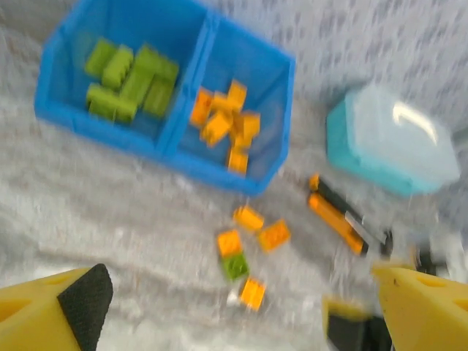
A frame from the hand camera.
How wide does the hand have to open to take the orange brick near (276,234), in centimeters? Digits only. 3.4
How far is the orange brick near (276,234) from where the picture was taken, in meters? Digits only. 0.448
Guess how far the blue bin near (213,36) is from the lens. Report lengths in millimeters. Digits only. 413
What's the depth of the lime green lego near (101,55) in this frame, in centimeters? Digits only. 42.5
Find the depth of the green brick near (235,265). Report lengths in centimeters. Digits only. 40.1
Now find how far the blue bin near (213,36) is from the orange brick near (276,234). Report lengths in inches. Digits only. 12.2
